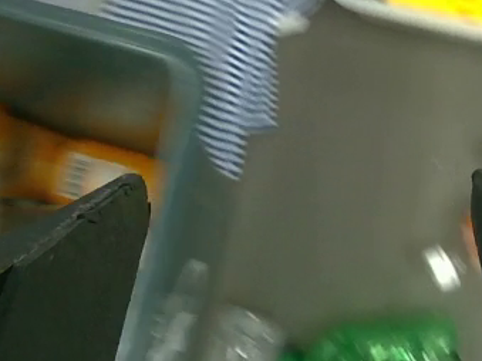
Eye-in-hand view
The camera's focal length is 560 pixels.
Question: With the least rotation, the arm should get the green bottle at pixel (383, 356) off the edge of the image. Should the camera yaw left or right?
Answer: left

Question: Suppose a fan blew on the green bottle at pixel (383, 356) from the side that faces away from the centre of the picture. Which way would it get pushed, left or right?
Answer: left

